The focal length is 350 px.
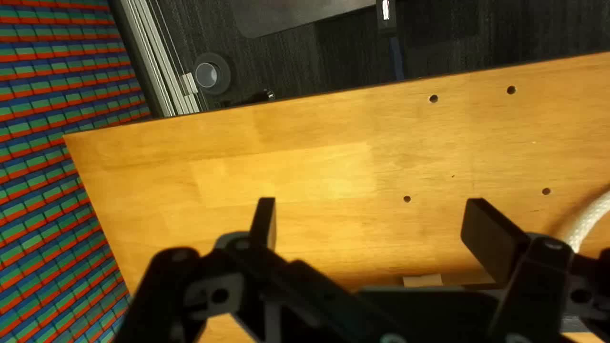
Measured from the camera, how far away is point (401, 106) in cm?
42.1

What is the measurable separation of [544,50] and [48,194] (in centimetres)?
136.1

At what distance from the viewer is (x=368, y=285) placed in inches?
20.73

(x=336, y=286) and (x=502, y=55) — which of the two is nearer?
(x=336, y=286)

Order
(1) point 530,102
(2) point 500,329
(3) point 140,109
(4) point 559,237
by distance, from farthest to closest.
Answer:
(3) point 140,109
(4) point 559,237
(1) point 530,102
(2) point 500,329

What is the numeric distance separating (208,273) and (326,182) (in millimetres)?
378

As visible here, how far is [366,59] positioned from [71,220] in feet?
3.107

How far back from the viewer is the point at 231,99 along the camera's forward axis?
1.268 m

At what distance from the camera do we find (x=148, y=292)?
0.298 feet

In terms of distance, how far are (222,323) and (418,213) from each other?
407mm

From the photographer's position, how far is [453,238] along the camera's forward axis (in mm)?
467

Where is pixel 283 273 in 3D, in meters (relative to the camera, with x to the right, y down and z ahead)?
(-0.006, 0.027, 0.093)

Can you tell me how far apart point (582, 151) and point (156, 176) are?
1.858 feet

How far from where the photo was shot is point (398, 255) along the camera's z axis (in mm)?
497

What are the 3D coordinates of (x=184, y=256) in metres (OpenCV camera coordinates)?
(-0.037, 0.025, 0.106)

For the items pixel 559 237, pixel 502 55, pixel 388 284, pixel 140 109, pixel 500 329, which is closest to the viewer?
pixel 500 329

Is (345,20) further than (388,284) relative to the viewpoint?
Yes

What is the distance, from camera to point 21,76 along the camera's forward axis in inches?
31.64

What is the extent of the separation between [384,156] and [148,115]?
3.163 ft

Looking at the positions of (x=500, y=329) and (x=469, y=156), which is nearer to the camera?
(x=500, y=329)

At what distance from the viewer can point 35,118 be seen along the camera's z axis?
821mm

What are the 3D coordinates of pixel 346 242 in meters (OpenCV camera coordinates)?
(0.057, 0.100, 0.509)

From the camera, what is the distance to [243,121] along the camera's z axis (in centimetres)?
47.8
